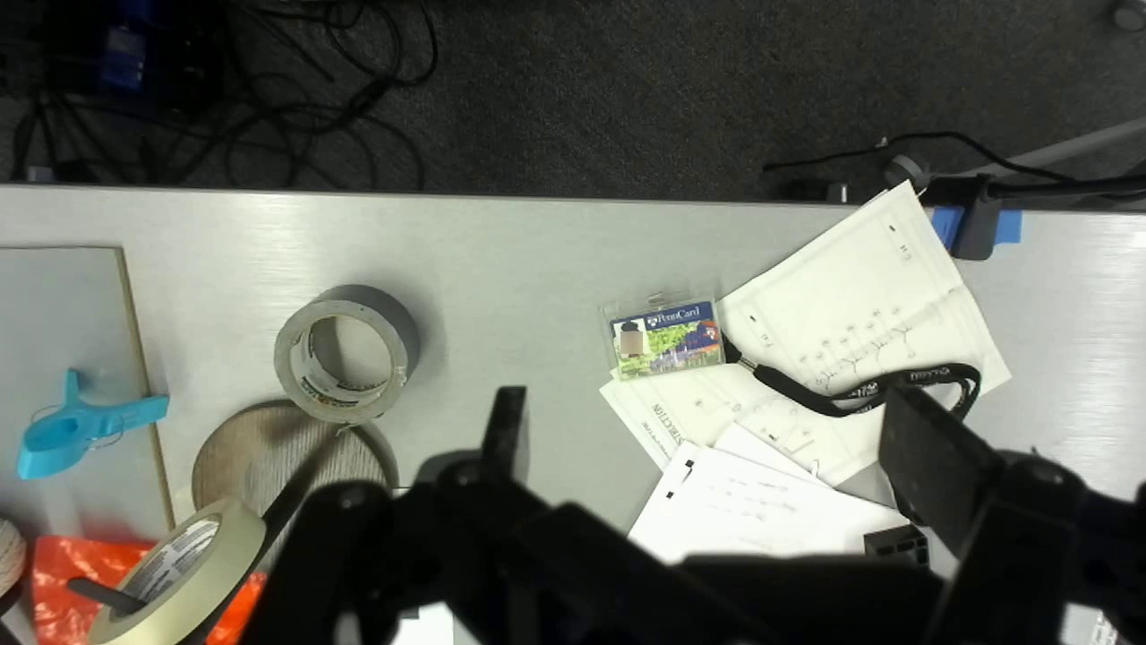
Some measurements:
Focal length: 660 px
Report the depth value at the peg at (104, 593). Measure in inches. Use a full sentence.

Relative to the camera, the peg at (104, 593) sits at a depth of 15.0in.

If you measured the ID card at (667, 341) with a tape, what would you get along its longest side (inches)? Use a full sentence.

At its longest, the ID card at (667, 341) measures roughly 3.5in.

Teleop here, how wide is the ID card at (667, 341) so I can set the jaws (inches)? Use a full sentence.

Edge to edge, the ID card at (667, 341) spans 2.1in.

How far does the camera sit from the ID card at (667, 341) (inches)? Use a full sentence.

Seen from the camera, the ID card at (667, 341) lies at a depth of 21.6in.

